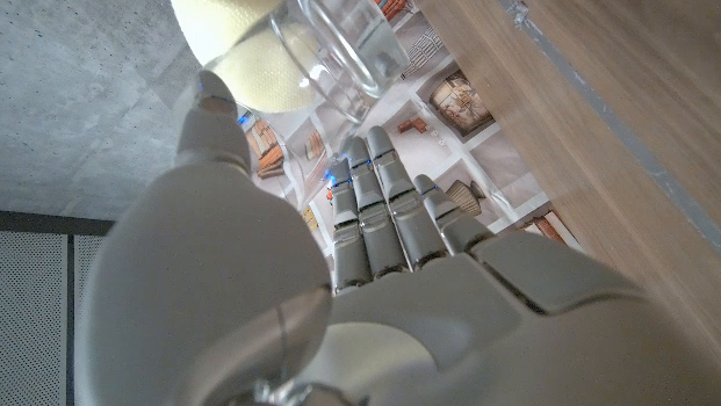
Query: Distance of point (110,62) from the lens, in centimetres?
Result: Roughly 73 centimetres.
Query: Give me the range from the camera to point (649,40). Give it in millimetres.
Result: Roughly 162 millimetres.
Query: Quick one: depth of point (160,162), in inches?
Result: Roughly 43 inches.
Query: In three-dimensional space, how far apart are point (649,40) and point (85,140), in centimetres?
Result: Roughly 133 centimetres.
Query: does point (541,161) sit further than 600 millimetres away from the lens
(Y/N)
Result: N.
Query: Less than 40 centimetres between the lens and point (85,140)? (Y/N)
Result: N.
